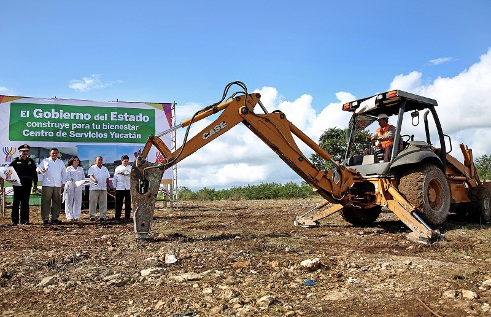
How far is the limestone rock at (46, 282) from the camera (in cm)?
354.5
